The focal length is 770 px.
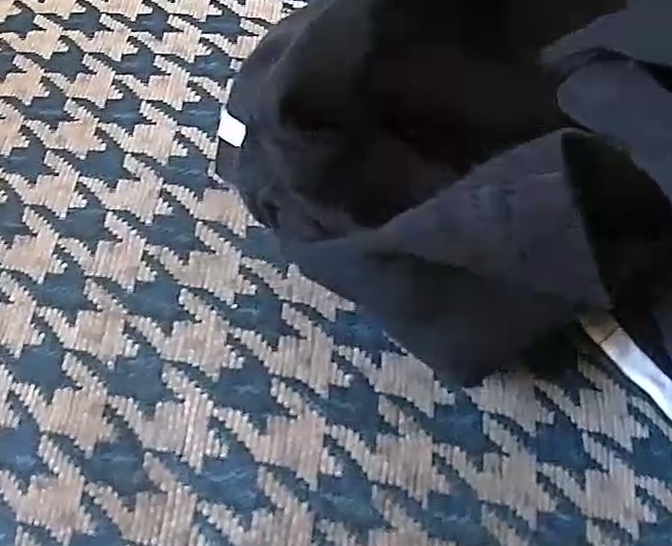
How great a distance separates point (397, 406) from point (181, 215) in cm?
7.6

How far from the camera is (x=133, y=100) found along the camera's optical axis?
0.224 meters

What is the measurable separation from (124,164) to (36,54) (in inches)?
2.59

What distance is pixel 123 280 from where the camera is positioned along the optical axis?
185 mm

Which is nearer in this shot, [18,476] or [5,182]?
[18,476]

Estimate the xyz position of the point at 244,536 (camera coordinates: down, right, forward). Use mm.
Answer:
(53, -18, 148)

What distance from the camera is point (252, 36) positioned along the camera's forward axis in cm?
24.3

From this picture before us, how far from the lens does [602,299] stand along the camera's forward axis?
129 mm

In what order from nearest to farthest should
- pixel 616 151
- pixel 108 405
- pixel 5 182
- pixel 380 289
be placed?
pixel 616 151
pixel 380 289
pixel 108 405
pixel 5 182

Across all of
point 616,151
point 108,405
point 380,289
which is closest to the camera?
point 616,151

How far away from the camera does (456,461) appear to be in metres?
0.163

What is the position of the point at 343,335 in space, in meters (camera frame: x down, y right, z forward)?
(0.015, 0.002, 0.180)

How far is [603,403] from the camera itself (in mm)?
176

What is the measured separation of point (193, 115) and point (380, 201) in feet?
0.322

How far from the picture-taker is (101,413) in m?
0.163

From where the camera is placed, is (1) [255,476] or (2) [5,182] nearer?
(1) [255,476]

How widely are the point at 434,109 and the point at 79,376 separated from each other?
9.8 cm

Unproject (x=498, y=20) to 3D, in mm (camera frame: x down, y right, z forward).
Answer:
(-52, 34, 149)

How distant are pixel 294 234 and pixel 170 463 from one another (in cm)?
5.5

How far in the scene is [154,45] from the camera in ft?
0.787

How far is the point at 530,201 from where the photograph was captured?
0.121 m

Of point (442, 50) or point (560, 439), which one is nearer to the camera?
point (442, 50)
